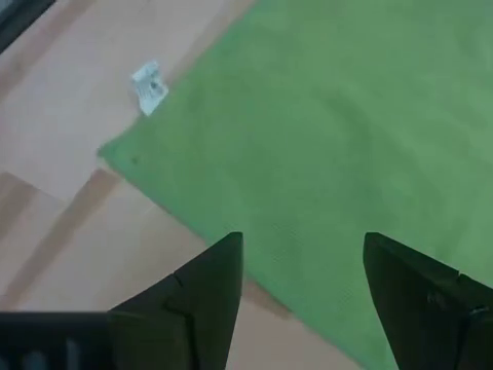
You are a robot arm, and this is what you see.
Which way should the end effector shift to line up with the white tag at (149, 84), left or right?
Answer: Left.
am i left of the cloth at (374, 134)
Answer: Yes.
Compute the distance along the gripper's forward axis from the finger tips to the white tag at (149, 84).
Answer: 12.8 centimeters.
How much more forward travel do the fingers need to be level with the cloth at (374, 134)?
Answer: 12.1 centimeters.
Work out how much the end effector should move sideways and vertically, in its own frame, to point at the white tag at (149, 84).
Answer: 9.1 centimeters left; 4.1 centimeters up.
